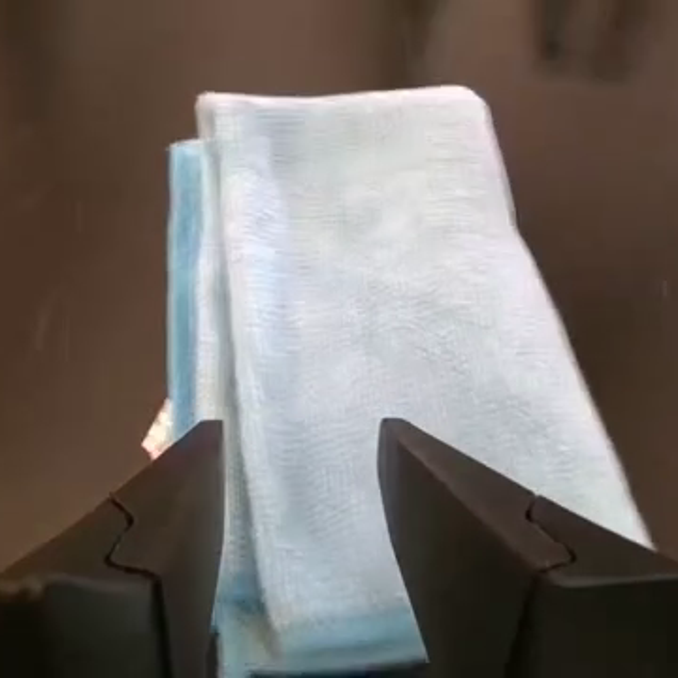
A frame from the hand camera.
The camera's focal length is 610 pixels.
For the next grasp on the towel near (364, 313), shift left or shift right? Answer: Confirmed: right.
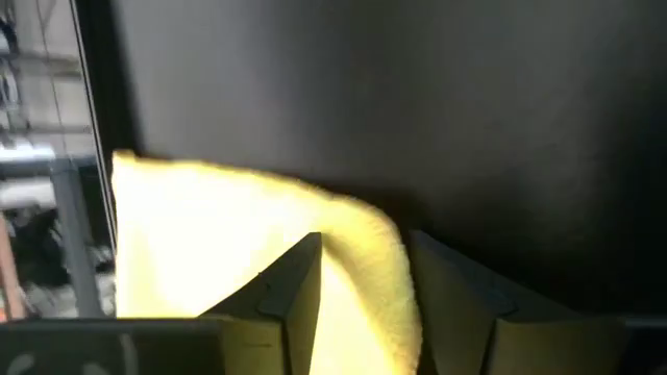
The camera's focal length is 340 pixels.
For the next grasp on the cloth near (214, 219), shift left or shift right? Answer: Confirmed: left.
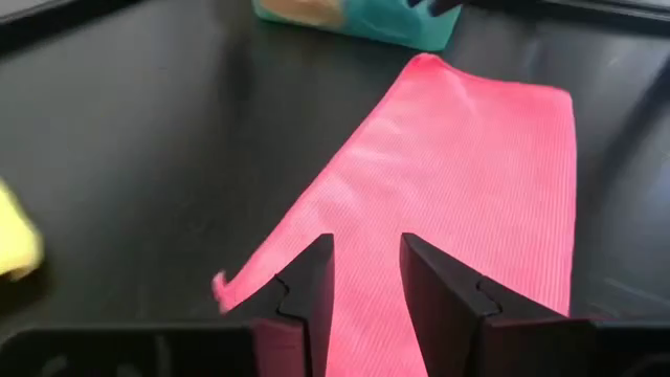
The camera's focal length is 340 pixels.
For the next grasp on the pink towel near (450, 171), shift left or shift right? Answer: Confirmed: right.
